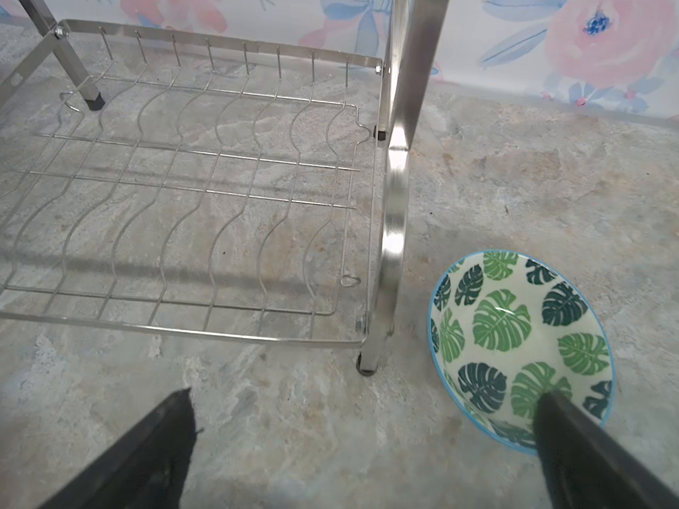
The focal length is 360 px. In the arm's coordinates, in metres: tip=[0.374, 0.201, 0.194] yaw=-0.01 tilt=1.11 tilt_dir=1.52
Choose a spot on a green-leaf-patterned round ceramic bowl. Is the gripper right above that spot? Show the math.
Green-leaf-patterned round ceramic bowl: at (507, 323)
Going straight down, the gripper lands at: (339, 459)
Error right in the picture ~ 0.130 m
Error up in the picture ~ 0.082 m
Picture right, in the arm's axes = (cos(yaw), sin(yaw)) = (cos(-0.01), sin(-0.01)) = (1.000, -0.010)
Picture up, in the arm's axes = (-sin(yaw), cos(yaw)) = (0.010, 1.000)
Move = error right * picture right + error up * picture up = 0.130 * (1.000, -0.010) + 0.082 * (0.010, 1.000) = (0.131, 0.081) m
New position = tip + move = (0.374, 0.201) + (0.131, 0.081) = (0.505, 0.282) m
Distance to move = sqrt(0.131**2 + 0.081**2) = 0.154 m
Lined up (within 0.02 m)? 0.154 >= 0.02, so no
